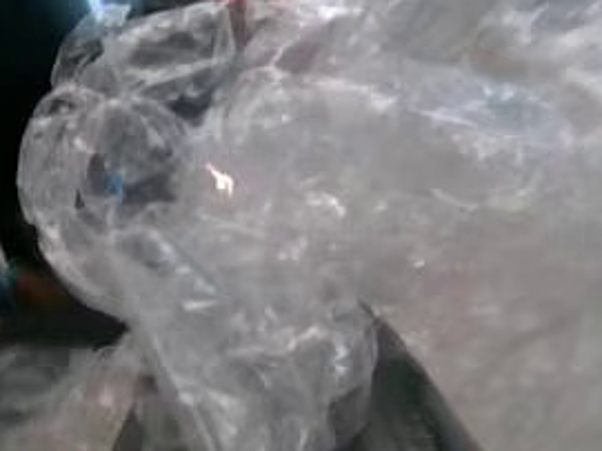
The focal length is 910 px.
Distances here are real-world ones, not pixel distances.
Straight-line distance, point (254, 352) to point (227, 121): 3.3 centimeters.
Behind point (254, 352), at a greater camera distance, sits point (247, 141), by 2.4 centimeters.
Point (227, 121) sits 9.7 centimeters from the camera.
